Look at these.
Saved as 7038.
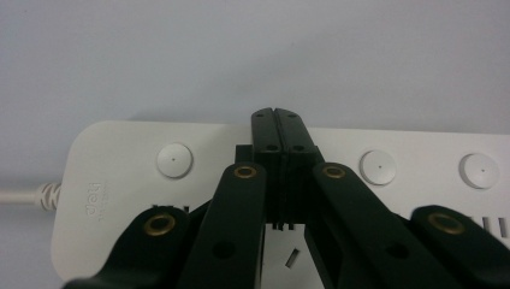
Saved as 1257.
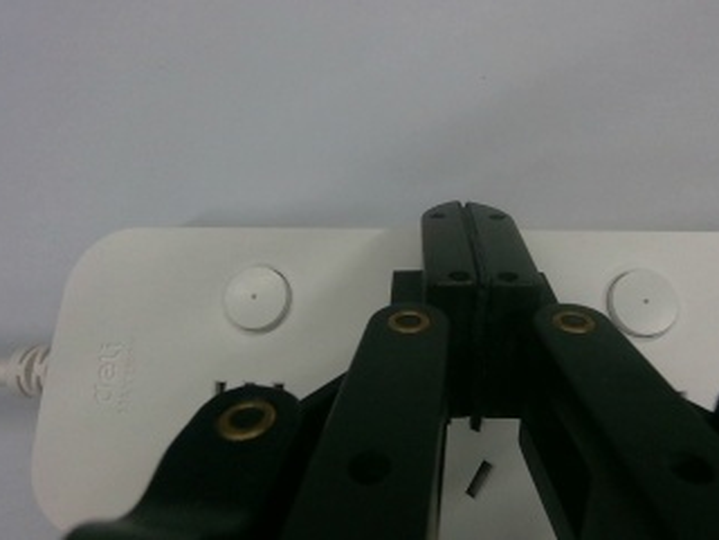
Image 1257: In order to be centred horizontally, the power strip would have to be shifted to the right.
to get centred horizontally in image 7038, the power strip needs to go left.
